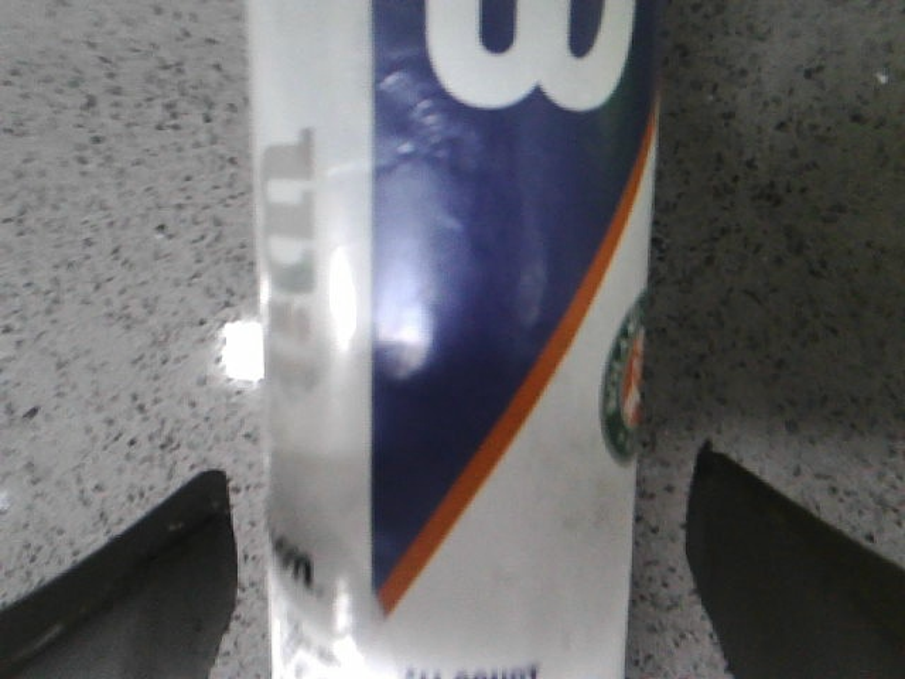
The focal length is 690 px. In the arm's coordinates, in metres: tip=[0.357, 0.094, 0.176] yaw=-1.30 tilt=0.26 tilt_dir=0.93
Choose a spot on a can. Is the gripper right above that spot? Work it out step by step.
Can: at (454, 152)
Going straight down, the gripper lands at: (466, 514)
Offset right in the picture ≈ 0.004 m
Offset up in the picture ≈ 0.057 m
Picture right, in the arm's axes = (cos(yaw), sin(yaw)) = (cos(-1.30), sin(-1.30)) = (0.267, -0.964)
Picture up, in the arm's axes = (-sin(yaw), cos(yaw)) = (0.964, 0.267)
Move = offset right × picture right + offset up × picture up = 0.004 × (0.267, -0.964) + 0.057 × (0.964, 0.267) = (0.056, 0.011) m
New position = tip + move = (0.357, 0.094) + (0.056, 0.011) = (0.413, 0.105) m
Length of the move = √(0.056² + 0.011²) = 0.057 m
Lined up (within 0.02 m)? 0.057 ≥ 0.02, so no
